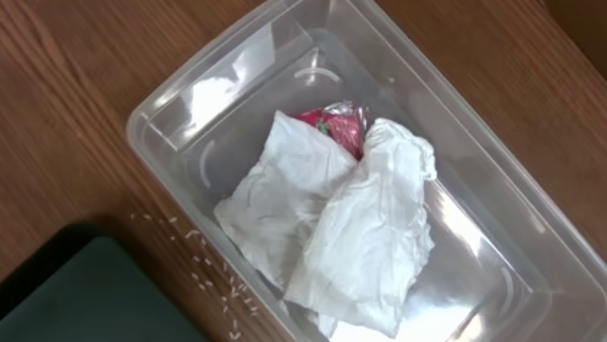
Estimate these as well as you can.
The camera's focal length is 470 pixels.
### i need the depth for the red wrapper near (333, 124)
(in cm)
The red wrapper near (333, 124) sits about 38.9 cm away.

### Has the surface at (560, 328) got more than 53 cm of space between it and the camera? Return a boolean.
false

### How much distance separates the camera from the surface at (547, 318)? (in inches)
Somewhere near 15.4 in.

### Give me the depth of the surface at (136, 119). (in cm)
Its depth is about 30.0 cm.

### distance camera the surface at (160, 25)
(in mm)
It's roughly 425 mm from the lens.

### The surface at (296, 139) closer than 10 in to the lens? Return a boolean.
false

